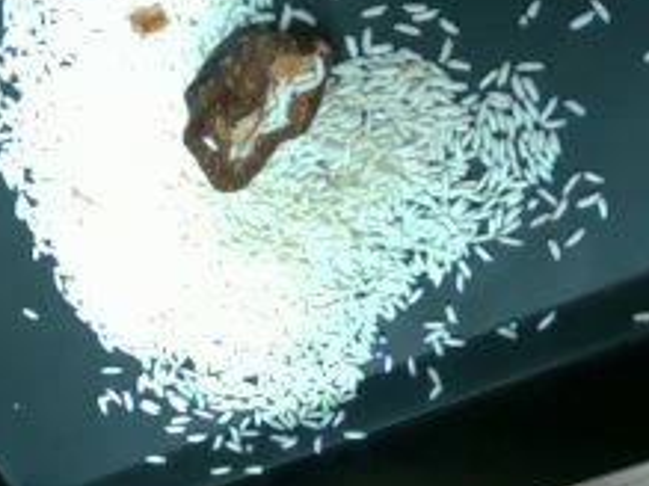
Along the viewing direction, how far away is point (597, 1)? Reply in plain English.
From the lens, point (597, 1) is about 24.3cm away.
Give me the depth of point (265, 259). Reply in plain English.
Point (265, 259) appears at a camera distance of 27.2cm.
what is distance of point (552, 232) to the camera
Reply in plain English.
In this image, the depth of point (552, 232) is roughly 26.7cm.
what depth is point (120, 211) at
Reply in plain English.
The camera's distance to point (120, 211) comes out to 26.7cm.
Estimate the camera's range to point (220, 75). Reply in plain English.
The depth of point (220, 75) is 23.9cm.
